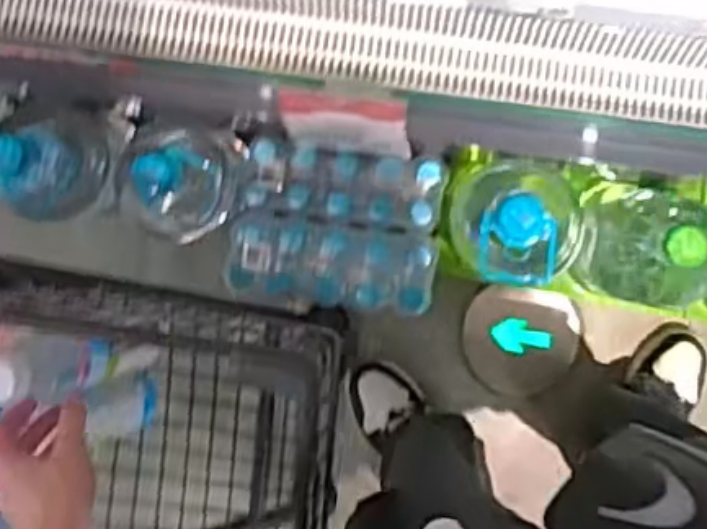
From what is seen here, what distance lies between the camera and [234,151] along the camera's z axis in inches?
52.48

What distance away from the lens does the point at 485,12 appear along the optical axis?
40.94 inches

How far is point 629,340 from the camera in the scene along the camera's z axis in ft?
4.566

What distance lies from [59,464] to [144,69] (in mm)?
811

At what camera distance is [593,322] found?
4.605 feet

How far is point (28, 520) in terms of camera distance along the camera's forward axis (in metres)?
0.614

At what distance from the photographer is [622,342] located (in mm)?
1394

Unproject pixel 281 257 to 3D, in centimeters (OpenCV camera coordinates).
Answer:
(-9.1, -1.3, 119.4)

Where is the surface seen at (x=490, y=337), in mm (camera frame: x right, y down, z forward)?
(208, 105, 1415)

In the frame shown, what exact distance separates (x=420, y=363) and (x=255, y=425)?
17.92 inches

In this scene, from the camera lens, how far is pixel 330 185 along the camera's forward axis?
1238mm

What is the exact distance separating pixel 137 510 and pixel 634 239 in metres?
0.678

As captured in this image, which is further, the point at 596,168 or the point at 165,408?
the point at 596,168

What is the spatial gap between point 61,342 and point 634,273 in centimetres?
72.0

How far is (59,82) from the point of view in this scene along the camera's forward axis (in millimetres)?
1320

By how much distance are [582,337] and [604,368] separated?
0.055m

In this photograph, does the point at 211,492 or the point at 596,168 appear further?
the point at 596,168

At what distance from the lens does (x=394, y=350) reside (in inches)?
55.48

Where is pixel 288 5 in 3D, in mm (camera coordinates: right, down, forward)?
(-77, -308, 1065)

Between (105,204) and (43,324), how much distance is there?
0.405 m
